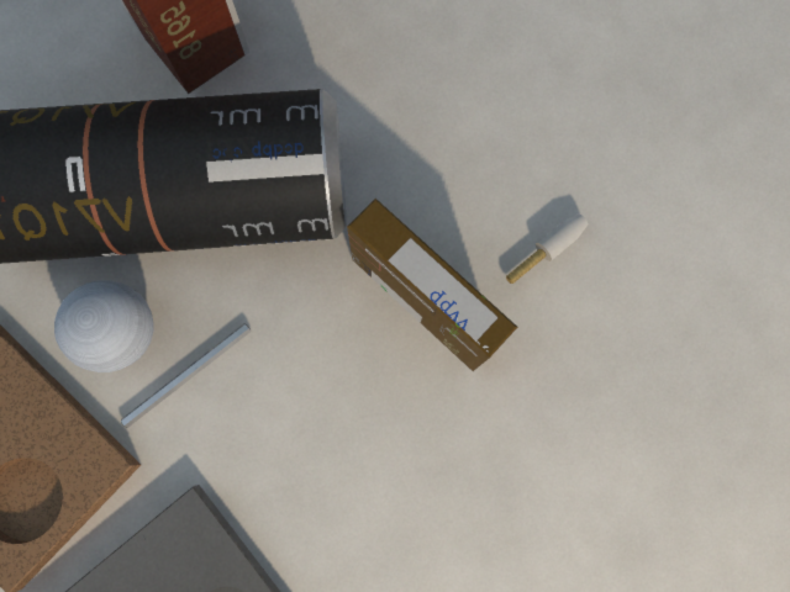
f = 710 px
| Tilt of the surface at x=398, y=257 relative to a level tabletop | 0 degrees |
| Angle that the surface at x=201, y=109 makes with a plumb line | 58 degrees |
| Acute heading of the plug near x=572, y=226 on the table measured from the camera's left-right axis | 40 degrees |
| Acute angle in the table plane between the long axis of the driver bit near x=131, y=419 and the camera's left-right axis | 39 degrees |
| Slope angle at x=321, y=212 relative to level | 58 degrees |
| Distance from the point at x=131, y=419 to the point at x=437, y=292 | 123mm |
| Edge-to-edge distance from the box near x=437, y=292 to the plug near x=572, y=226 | 21mm |
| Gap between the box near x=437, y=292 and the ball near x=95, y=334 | 75mm |
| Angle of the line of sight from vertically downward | 12 degrees |
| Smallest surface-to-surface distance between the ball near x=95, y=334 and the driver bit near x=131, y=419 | 14mm |
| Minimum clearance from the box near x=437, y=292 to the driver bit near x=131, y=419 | 47mm |
